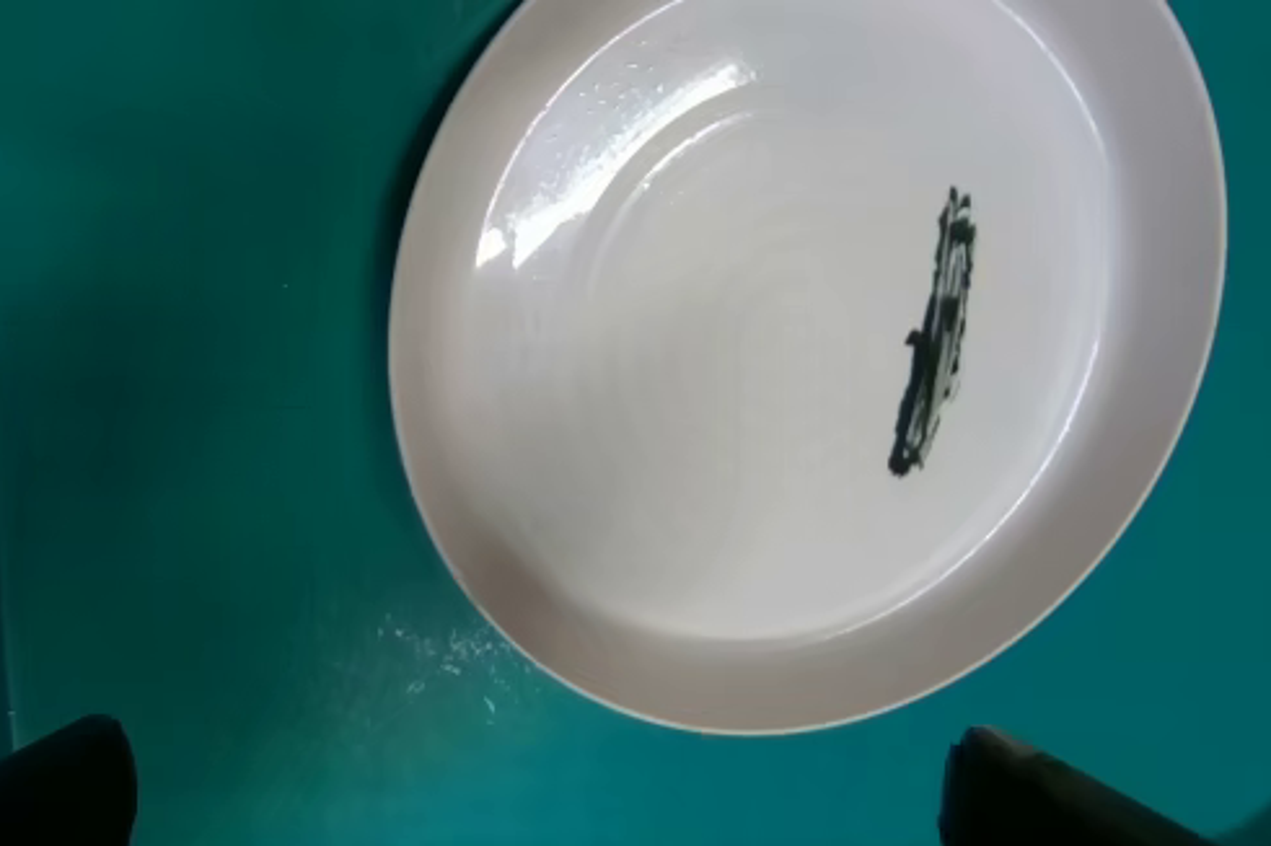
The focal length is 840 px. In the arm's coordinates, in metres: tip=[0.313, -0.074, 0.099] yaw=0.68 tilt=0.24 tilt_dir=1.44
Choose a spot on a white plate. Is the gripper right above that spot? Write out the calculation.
White plate: at (780, 469)
Spot straight below the gripper: (460, 501)
Gap right in the picture ≈ 0.077 m
Gap up in the picture ≈ 0.002 m
Picture right, in the arm's axes = (cos(yaw), sin(yaw)) = (cos(0.68), sin(0.68)) = (0.778, 0.629)
Picture up, in the arm's axes = (-sin(yaw), cos(yaw)) = (-0.629, 0.778)
Move = gap right × picture right + gap up × picture up = 0.077 × (0.778, 0.629) + 0.002 × (-0.629, 0.778) = (0.059, 0.050) m
Goal = tip + move = (0.313, -0.074) + (0.059, 0.050) = (0.372, -0.024) m
Distance to move = √(0.059² + 0.050²) = 0.077 m
Lined up (within 0.02 m)? 0.077 ≥ 0.02, so no
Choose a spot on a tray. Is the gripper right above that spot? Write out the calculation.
Tray: at (135, 164)
Spot straight below the gripper: (460, 501)
Gap right in the picture ≈ -0.061 m
Gap up in the picture ≈ 0.069 m
Picture right, in the arm's axes = (cos(yaw), sin(yaw)) = (cos(0.68), sin(0.68)) = (0.778, 0.629)
Picture up, in the arm's axes = (-sin(yaw), cos(yaw)) = (-0.629, 0.778)
Move = gap right × picture right + gap up × picture up = -0.061 × (0.778, 0.629) + 0.069 × (-0.629, 0.778) = (-0.091, 0.015) m
Goal = tip + move = (0.313, -0.074) + (-0.091, 0.015) = (0.222, -0.059) m
Distance to move = √((-0.091)² + 0.015²) = 0.092 m
Lined up (within 0.02 m)? 0.092 ≥ 0.02, so no
